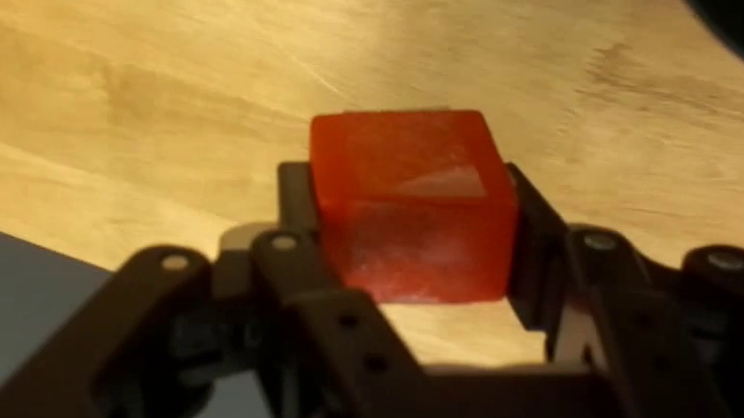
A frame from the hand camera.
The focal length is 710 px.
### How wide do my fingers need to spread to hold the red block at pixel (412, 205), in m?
0.040

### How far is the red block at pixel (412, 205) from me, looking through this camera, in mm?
137

